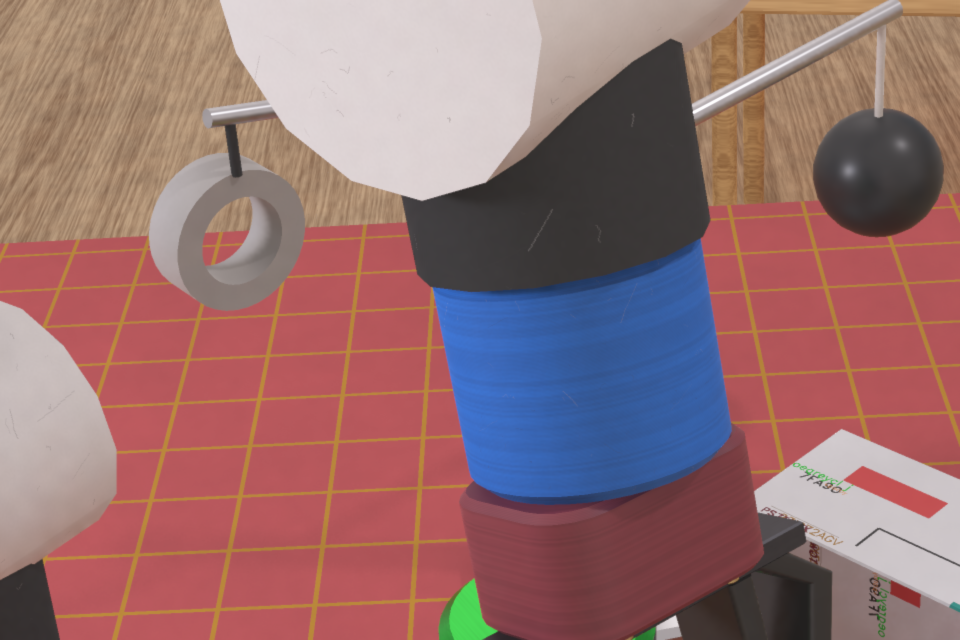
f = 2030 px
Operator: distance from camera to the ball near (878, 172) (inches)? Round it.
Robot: ~34 inches
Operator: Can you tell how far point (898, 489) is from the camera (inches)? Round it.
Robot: ~31 inches
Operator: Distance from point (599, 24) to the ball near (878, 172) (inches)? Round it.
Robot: ~20 inches
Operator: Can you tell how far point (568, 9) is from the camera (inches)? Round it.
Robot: ~15 inches
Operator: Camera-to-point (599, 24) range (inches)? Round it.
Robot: ~15 inches
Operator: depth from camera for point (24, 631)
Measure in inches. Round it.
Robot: ~25 inches
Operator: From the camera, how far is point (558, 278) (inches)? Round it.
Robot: ~16 inches
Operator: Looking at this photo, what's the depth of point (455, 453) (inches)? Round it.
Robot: ~38 inches
